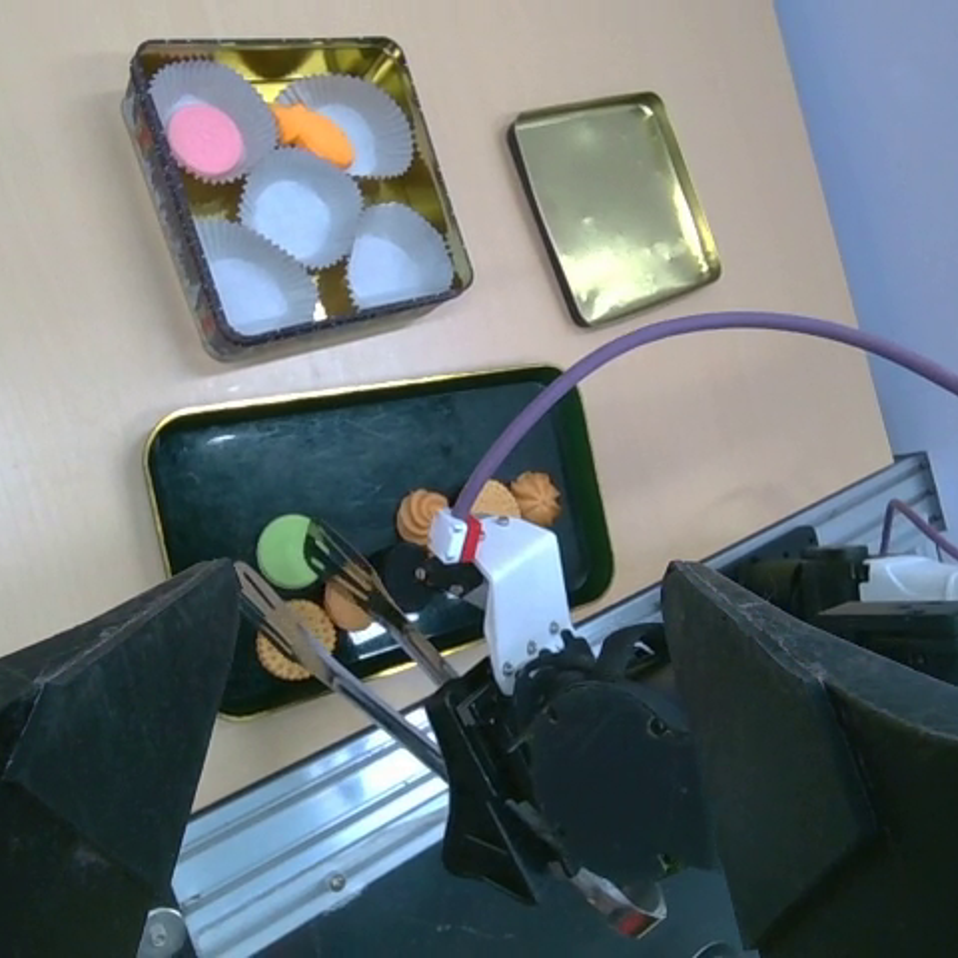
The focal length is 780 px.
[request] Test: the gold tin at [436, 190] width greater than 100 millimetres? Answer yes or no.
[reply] Yes
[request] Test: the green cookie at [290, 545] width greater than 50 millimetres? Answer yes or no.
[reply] No
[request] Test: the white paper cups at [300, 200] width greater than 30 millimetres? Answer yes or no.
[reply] Yes
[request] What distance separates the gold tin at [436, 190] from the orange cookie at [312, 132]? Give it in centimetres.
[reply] Roughly 8.6 centimetres.
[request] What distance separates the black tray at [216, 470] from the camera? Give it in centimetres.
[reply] It's roughly 46.7 centimetres from the lens.
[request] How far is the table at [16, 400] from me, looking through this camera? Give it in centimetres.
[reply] Approximately 41.8 centimetres.
